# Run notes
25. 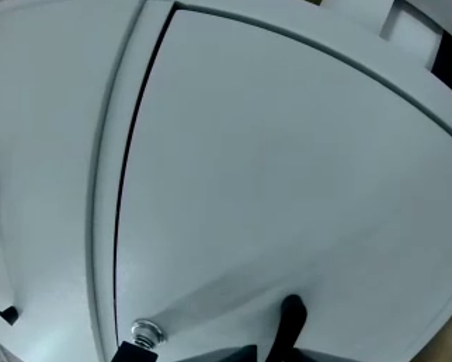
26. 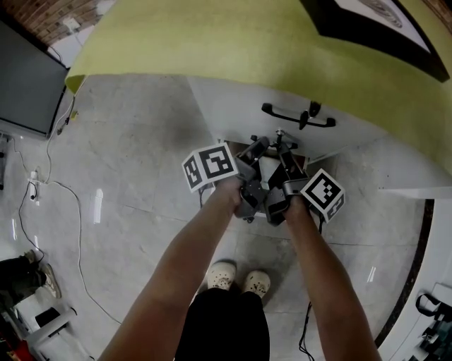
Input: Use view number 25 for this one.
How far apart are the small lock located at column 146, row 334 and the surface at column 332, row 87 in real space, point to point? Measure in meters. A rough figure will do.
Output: about 0.14 metres
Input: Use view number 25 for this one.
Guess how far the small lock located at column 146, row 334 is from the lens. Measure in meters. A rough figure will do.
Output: about 0.09 metres
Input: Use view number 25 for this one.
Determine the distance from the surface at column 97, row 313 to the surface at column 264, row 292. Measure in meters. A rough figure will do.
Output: about 0.10 metres
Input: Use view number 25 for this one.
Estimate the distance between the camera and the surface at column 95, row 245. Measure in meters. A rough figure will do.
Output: about 0.09 metres
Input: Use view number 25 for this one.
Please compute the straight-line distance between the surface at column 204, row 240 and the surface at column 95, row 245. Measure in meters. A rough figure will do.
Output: about 0.05 metres
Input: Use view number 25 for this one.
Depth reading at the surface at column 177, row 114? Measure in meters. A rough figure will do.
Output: about 0.08 metres
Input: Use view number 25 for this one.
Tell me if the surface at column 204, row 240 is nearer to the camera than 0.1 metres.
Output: yep
